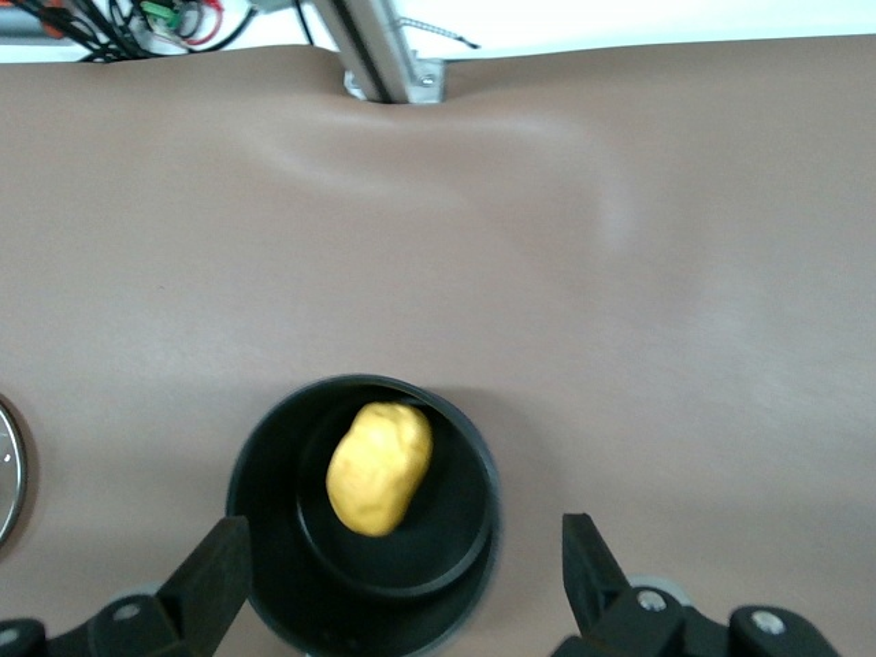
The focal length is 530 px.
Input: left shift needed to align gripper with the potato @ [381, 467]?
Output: Yes.
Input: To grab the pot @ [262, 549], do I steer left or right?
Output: Left.
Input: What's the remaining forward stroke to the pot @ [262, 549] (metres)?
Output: 0.174 metres.
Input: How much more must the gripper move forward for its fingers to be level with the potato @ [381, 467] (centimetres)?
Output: 17.1 centimetres.
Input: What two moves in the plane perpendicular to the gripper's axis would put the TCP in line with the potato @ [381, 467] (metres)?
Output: Left: 0.026 metres / down: 0.048 metres.
